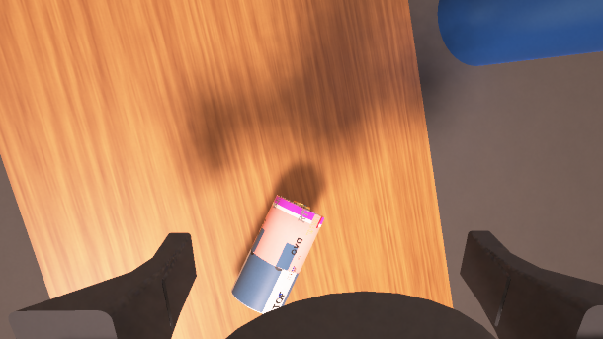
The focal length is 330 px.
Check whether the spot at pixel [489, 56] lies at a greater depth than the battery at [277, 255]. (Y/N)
Y
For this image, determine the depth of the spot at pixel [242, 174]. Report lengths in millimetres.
166 millimetres
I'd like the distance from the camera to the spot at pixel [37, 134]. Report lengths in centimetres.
13.7 centimetres
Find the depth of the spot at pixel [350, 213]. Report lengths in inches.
7.4 inches
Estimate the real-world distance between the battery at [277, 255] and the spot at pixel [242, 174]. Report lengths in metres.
0.044 metres
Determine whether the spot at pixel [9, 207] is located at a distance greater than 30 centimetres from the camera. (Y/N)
N
